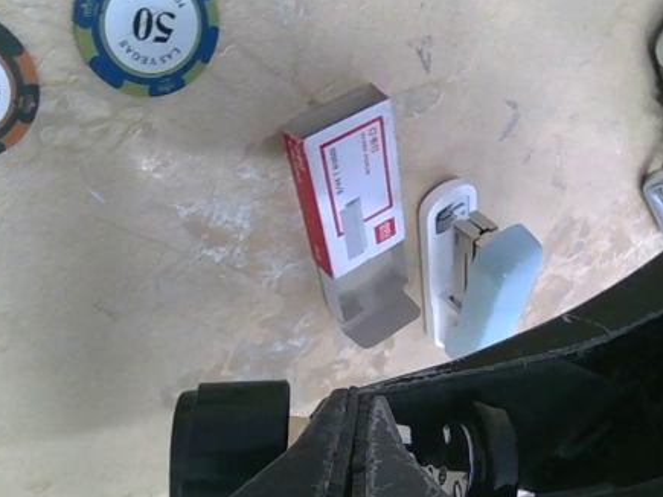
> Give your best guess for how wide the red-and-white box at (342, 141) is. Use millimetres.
40mm.
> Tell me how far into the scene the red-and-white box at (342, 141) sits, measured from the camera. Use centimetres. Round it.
23cm.
